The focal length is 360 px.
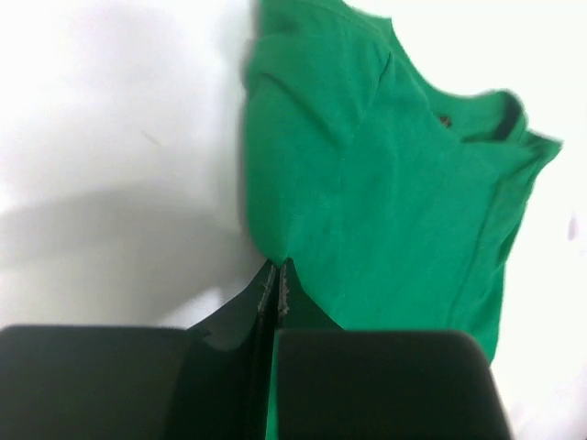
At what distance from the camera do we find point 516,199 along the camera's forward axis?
0.279 metres

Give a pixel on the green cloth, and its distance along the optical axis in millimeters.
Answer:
[394,183], 195 millimeters

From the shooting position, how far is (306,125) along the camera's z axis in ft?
0.500

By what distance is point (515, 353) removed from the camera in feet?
1.164

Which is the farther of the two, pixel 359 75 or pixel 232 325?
pixel 359 75

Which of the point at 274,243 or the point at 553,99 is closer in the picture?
the point at 274,243

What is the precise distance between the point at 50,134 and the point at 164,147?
0.034 meters

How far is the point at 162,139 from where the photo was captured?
126 mm

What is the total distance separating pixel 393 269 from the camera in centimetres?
21.2

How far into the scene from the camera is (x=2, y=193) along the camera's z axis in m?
0.103

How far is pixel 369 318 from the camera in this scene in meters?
0.205

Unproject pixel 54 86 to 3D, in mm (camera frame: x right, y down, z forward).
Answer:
(-71, -41, 106)

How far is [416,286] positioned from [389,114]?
110 millimetres

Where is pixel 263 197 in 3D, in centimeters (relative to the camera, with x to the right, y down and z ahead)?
(-1.2, -1.1, 14.8)

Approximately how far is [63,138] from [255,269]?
0.086 m

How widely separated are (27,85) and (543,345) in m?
0.498

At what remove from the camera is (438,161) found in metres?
0.218
